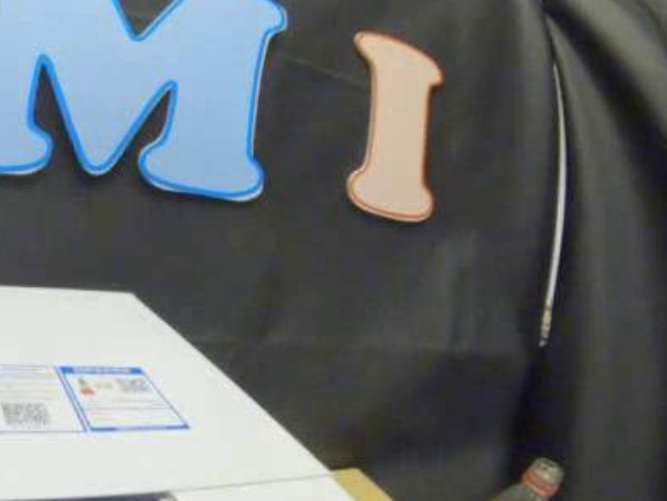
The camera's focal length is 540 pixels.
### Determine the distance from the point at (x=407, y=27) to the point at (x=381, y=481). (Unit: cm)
78.9 cm

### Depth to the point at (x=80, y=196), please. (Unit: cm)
47.0 cm

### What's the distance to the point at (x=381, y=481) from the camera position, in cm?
78.8 cm

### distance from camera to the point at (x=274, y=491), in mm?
177 mm

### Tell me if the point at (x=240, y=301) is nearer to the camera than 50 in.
Yes

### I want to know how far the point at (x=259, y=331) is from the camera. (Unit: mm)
624 mm

